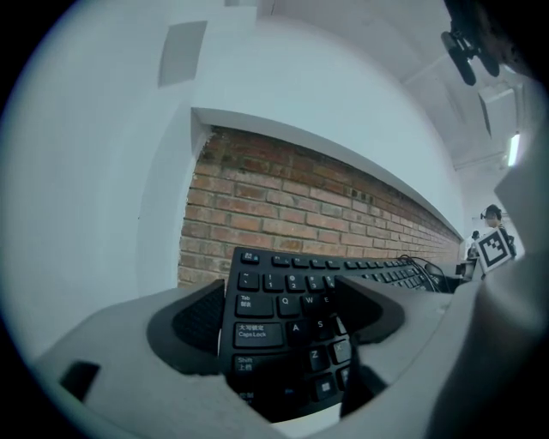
1. Any idea how far the surface at x=344, y=166 is from the surface at x=257, y=117? Reply in plain English.
The estimated distance from the surface at x=257, y=117 to the surface at x=344, y=166 is 18.5 inches.
2. depth from camera for the surface at x=343, y=111
Reply in plain English.
From the viewpoint of this photo, the surface at x=343, y=111 is 16.4 inches away.
3. What's the z-distance of the surface at x=243, y=99 from the camera? Reply in plain English.
The surface at x=243, y=99 has a depth from the camera of 13.1 inches.
4. The surface at x=368, y=133 nearer to the lens than the surface at x=257, y=117? Answer yes or no.
No
5. is the camera less than 13 inches away from the surface at x=319, y=159
Answer yes or no.
No
6. How far away from the viewer does the surface at x=344, y=166 sit? Reply in plain English.
Measured from the camera, the surface at x=344, y=166 is 23.1 inches away.
7. camera to the surface at x=377, y=182 distance pls
Reply in plain English.
From where the picture was taken, the surface at x=377, y=182 is about 25.4 inches away.
